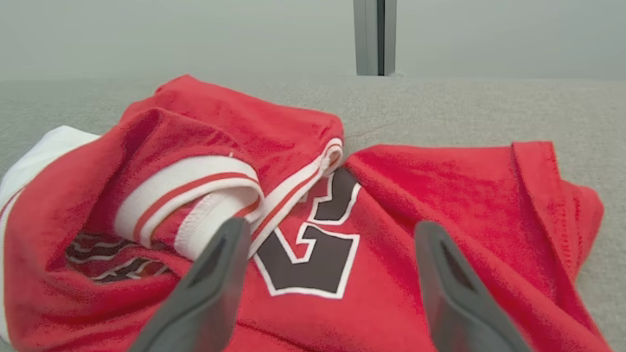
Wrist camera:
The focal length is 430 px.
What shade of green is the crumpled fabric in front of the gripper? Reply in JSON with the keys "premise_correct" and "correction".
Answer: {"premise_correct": false, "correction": "The crumpled fabric is red with white and black parts, not green."}
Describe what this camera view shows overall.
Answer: A crumpled sports-style jersey with trim and lettering or numbering lies on a grey, fabric-like surface. Two dark gripper fingers reach in from the bottom of the view. Behind the surface is a plain pale background with a narrow upright metallic-looking strip at the top.
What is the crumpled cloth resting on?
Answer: The cloth is resting on a grey, textured surface.
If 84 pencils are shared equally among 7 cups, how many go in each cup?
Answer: Each cup gets 12 pencils.
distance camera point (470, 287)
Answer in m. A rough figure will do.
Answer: 0.08 m
